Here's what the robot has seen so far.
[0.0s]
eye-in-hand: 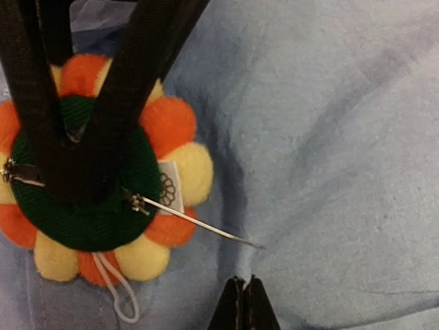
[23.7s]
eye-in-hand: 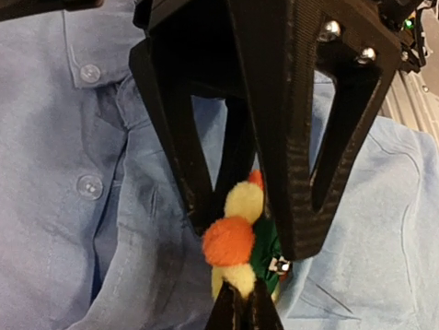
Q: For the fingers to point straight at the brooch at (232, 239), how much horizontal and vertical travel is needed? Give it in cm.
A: Left: 0.3 centimeters, then up: 2.2 centimeters
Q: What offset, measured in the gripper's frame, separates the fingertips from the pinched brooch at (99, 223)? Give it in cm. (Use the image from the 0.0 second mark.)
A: Left: 3.9 centimeters, then up: 3.2 centimeters, then back: 0.4 centimeters
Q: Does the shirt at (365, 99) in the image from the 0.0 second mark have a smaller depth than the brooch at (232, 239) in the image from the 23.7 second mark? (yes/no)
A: No
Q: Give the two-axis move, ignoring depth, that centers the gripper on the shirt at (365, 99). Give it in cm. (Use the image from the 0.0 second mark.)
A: Right: 4.8 centimeters, then up: 4.8 centimeters
